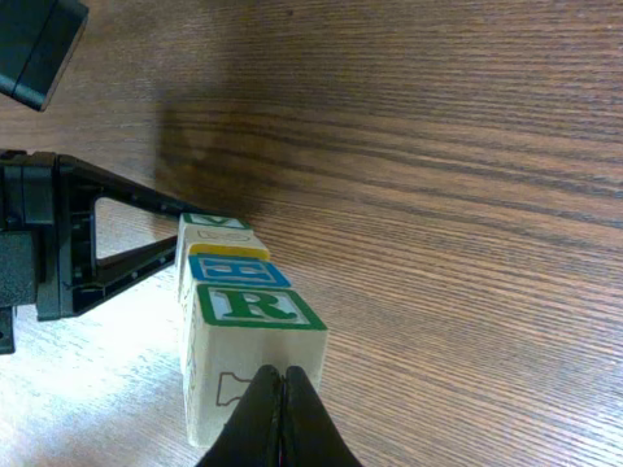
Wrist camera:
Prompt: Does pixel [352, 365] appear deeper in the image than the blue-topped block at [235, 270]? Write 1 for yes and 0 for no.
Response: 1

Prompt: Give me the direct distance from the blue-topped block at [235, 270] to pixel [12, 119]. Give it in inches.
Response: 10.5

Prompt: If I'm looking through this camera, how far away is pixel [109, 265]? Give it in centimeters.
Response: 19.2

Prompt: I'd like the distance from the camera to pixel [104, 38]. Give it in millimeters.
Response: 242

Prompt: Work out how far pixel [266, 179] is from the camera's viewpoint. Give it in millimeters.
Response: 205

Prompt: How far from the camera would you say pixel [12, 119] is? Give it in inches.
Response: 11.3

